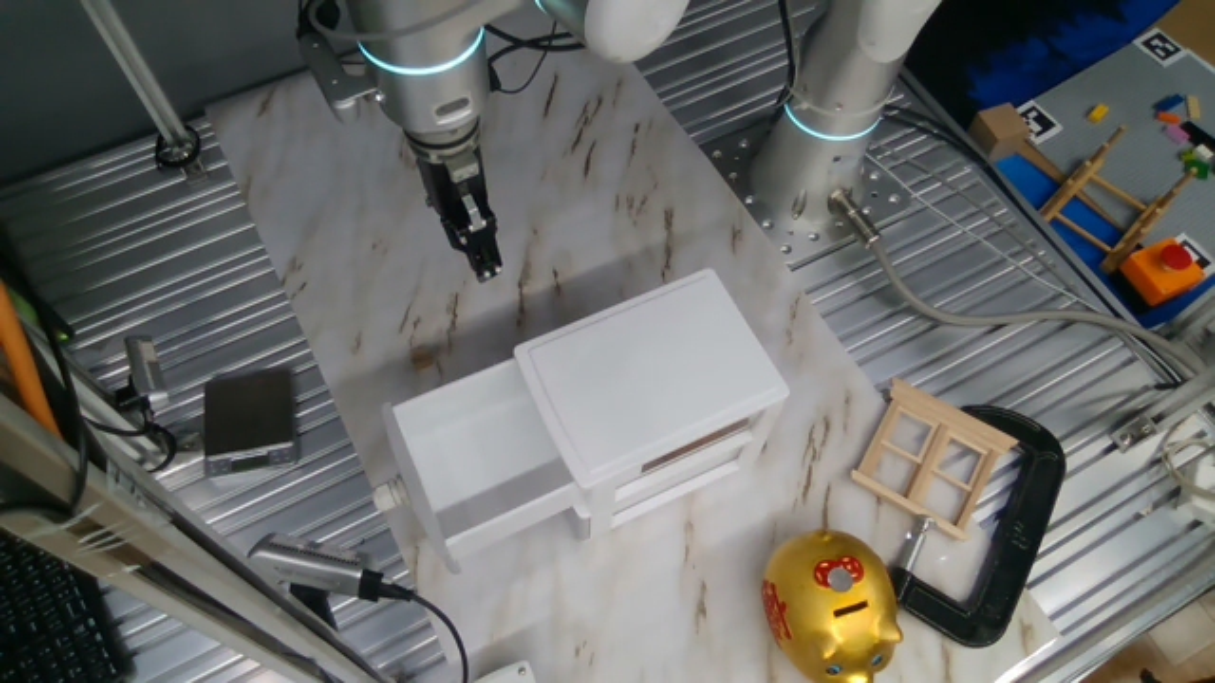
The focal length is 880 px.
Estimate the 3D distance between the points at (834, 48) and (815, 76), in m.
0.05
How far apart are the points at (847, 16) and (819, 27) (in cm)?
6.0
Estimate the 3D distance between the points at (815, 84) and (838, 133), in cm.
7.8
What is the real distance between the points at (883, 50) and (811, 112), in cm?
12.5
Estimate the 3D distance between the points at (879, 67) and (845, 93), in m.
0.05
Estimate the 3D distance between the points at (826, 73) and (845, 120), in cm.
7.4
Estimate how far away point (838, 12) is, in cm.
93.6
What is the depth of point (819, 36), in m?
0.98
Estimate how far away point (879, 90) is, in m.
1.02
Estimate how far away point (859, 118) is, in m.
1.05
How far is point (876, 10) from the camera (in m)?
0.89
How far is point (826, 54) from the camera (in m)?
0.98
